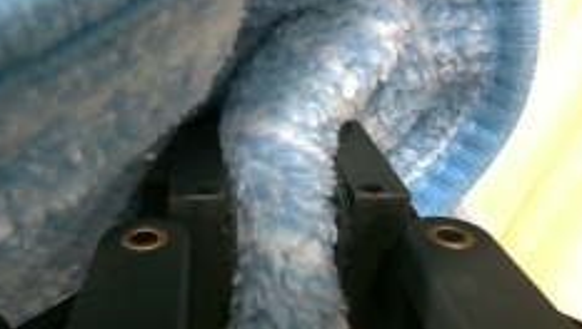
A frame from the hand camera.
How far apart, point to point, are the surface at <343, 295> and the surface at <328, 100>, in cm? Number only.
3.4
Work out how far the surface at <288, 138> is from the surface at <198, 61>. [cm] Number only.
2.0
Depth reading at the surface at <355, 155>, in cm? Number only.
9.3
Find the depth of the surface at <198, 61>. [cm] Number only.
8.5
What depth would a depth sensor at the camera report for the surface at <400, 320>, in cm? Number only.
8.0
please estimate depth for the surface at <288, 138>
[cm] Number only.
9.3
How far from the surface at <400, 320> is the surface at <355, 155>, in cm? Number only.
2.8
